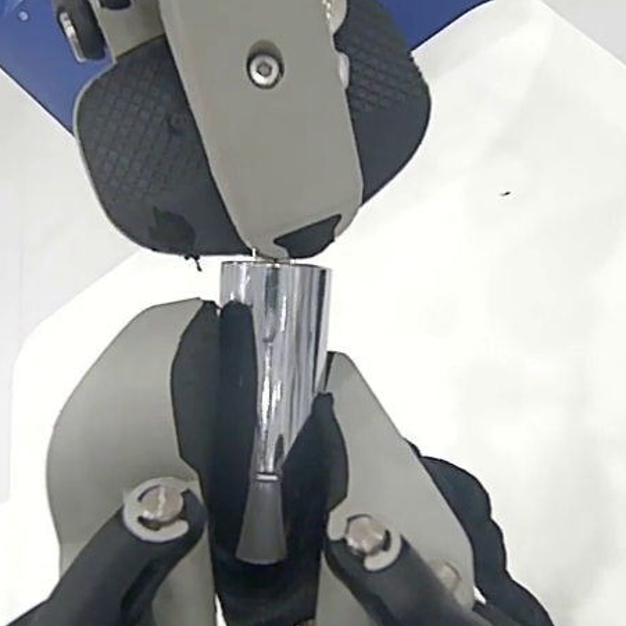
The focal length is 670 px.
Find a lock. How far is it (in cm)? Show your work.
Position in the image: (282, 374)
Edge pixels: (268, 563), (273, 261)
Size in pixels = √((273 - 268)² + (563 - 261)²) = 302 px
Real size ≈ 5.0 cm
Depth = focal length · real size / size in pixels = 670 · 5.0 / 302 = 11.1 cm
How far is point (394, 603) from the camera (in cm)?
7.9
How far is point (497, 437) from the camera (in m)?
0.376
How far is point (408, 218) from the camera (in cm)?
49.4
